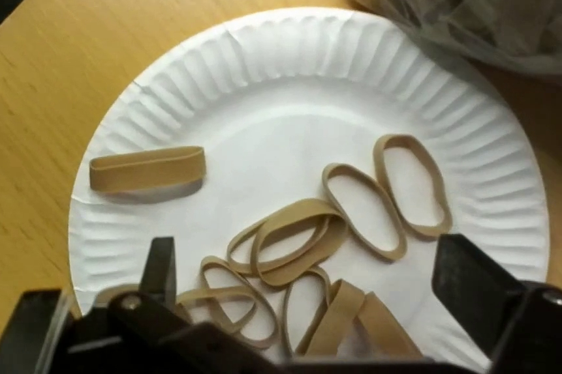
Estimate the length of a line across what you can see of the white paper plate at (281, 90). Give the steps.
Physical span ≈ 20.9 cm
Edges: (80, 167), (526, 137)
Apparent span = √((526 - 80)² + (167 - 137)²) = 447 px
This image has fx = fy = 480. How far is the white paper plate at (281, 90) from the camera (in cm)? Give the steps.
Distance from the camera = focal length × physical span / apparent span = 480 × 20.9 / 447 = 22.4 cm
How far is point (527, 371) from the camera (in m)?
0.09
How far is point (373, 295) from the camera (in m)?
0.24
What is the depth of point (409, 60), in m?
0.21
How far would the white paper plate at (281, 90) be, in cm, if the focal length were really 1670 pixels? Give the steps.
Distance from the camera = focal length × physical span / apparent span = 1670 × 20.9 / 447 = 78.1 cm
